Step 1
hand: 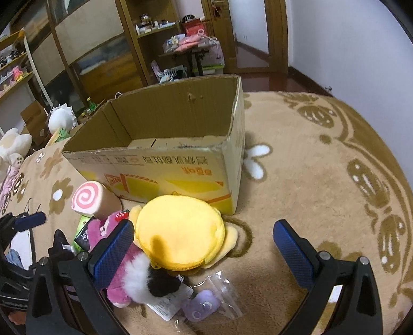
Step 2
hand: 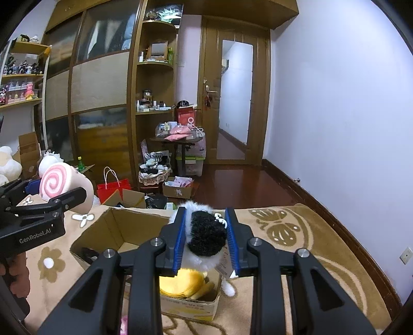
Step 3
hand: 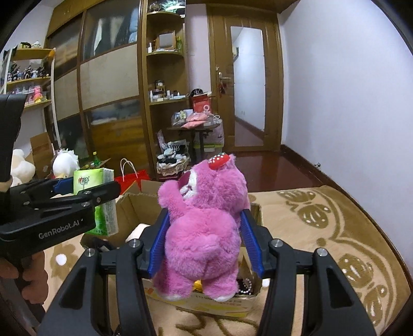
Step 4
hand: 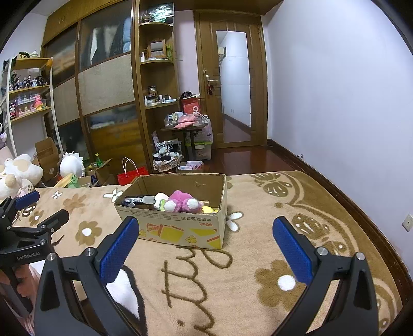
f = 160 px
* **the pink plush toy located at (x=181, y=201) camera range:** 11 inches
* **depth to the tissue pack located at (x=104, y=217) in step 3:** 5 inches
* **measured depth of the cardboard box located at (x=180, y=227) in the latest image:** 12 inches
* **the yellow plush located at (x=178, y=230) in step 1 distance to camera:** 5 inches
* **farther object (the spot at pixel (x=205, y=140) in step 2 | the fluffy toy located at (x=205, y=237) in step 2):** the spot at pixel (x=205, y=140) in step 2
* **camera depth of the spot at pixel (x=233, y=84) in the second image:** 68 inches
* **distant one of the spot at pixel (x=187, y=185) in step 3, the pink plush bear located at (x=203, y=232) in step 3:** the spot at pixel (x=187, y=185) in step 3
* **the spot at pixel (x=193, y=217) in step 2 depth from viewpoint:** 4 inches
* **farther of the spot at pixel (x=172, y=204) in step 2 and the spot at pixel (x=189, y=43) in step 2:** the spot at pixel (x=189, y=43) in step 2
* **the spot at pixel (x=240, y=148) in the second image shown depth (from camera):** 82 inches
